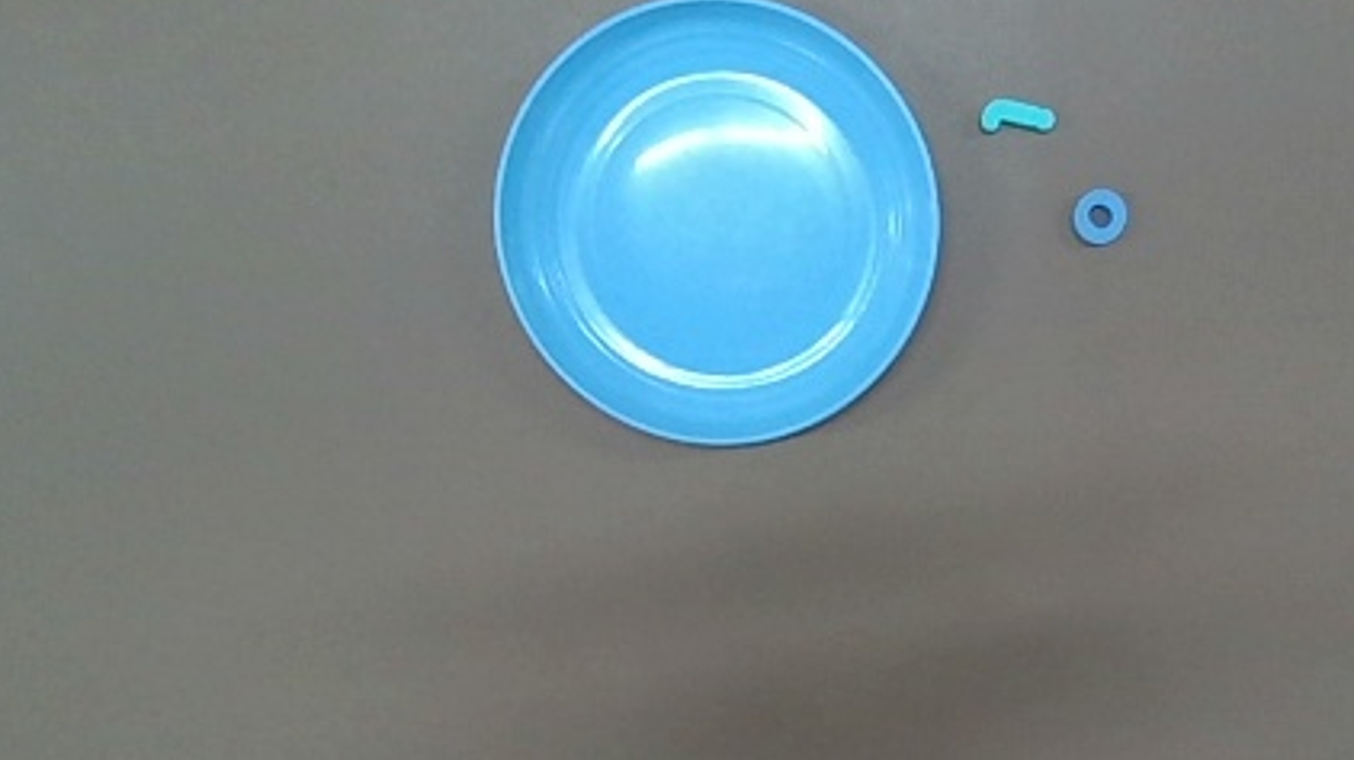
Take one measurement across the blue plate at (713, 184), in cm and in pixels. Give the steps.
Real size ≈ 19.6 cm
Edge pixels: (498, 219), (938, 219)
Size in pixels = 938 − 498 = 440 px
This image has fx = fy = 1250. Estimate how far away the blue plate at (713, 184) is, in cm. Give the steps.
Distance from the camera = focal length × real size ÷ size in pixels = 1250 × 19.6 ÷ 440 = 55.7 cm
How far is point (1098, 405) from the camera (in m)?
0.596
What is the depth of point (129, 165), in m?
0.563
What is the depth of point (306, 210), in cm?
56.9
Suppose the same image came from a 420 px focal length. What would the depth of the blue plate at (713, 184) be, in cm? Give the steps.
Distance from the camera = focal length × real size ÷ size in pixels = 420 × 19.6 ÷ 440 = 18.7 cm
